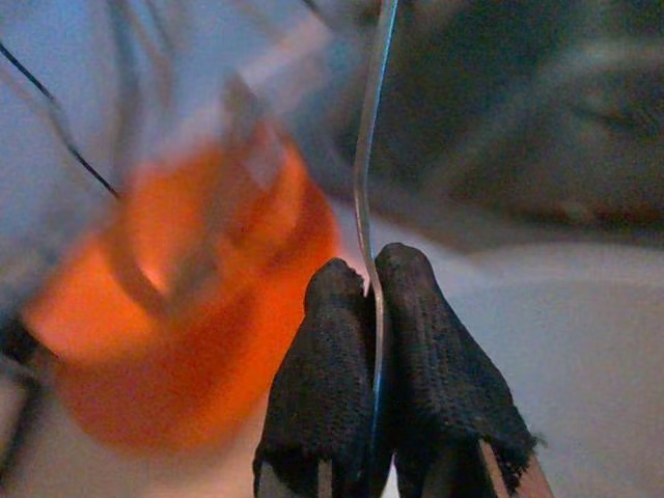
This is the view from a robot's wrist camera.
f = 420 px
Estimate the distance that separates the spot at (x=288, y=75) and the spot at (x=99, y=34). (Unit: millimeters) About 189 mm
Estimate the distance that separates the spot at (x=342, y=59) and the spot at (x=420, y=374). (Unit: millimeters) About 463 mm
Estimate the distance that separates the spot at (x=473, y=359) and the spot at (x=187, y=91). (Unit: millimeters) About 429 mm
Depth of the spot at (x=420, y=374) from the viewer (millimeters)? About 60 mm
Does the gap between the lens and the spot at (x=473, y=359) exceed 100 mm? No
Can you see whether the spot at (x=342, y=59) or the spot at (x=45, y=232) is farther from the camera? The spot at (x=342, y=59)
Camera-wise, the spot at (x=187, y=91) or the spot at (x=99, y=34), which is closer? The spot at (x=99, y=34)
